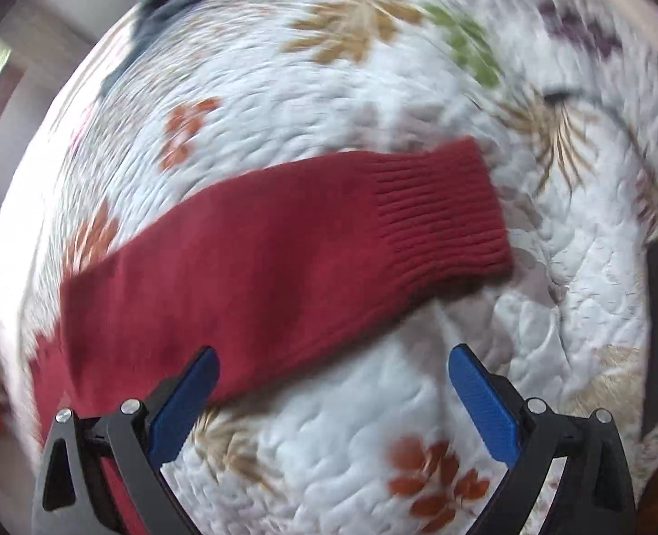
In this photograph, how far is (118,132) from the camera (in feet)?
0.770

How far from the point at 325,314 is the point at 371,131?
10.6 cm

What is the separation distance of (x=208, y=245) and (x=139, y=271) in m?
0.073

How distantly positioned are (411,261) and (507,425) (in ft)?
0.273

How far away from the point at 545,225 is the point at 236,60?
10.64 inches

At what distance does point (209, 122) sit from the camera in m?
0.186

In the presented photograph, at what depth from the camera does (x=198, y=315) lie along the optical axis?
0.152 metres

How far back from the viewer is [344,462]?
0.118 metres

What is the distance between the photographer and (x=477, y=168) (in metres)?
0.128

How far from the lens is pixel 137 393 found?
0.530 feet

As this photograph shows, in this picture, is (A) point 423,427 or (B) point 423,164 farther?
(B) point 423,164

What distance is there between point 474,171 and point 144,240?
223mm

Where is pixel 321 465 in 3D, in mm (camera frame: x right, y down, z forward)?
(-5, 104, 121)

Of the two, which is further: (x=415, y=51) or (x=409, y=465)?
(x=415, y=51)

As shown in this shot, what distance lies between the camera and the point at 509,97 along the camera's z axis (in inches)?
4.93

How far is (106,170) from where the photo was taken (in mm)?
235

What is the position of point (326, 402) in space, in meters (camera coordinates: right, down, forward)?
(-0.001, 0.066, 0.127)

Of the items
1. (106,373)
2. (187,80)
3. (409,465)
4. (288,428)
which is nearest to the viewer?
(409,465)

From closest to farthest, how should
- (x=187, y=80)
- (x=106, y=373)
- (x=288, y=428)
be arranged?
1. (x=288, y=428)
2. (x=106, y=373)
3. (x=187, y=80)

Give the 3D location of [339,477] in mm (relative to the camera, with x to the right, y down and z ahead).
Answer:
(5, 109, 116)

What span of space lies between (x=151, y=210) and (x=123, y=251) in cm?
4.2

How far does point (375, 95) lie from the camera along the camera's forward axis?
5.92 inches

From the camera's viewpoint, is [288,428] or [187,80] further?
[187,80]
